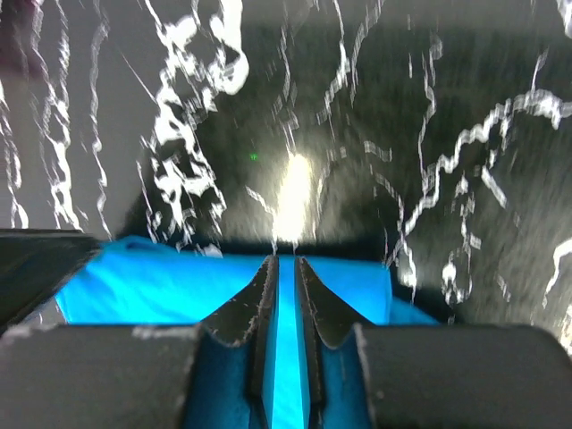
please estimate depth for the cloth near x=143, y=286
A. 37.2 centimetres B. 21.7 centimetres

B.

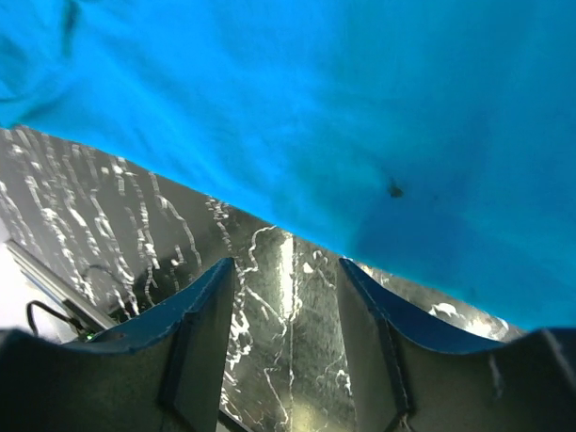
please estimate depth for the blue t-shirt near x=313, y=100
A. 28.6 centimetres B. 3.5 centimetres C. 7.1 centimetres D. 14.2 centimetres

D.

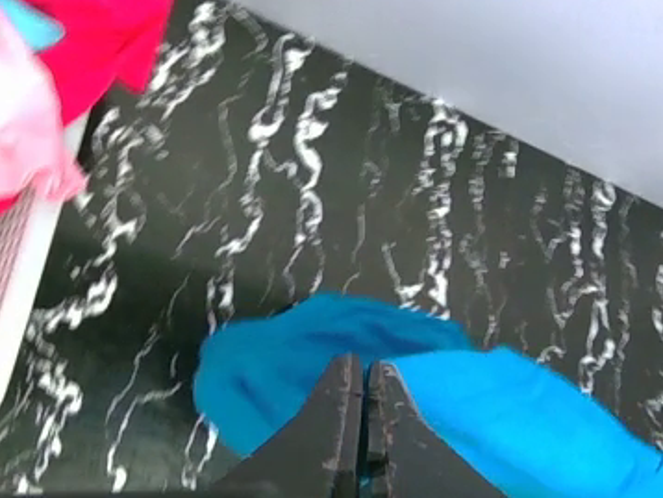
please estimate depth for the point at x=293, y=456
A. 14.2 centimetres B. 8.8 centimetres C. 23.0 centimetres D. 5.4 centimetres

B.

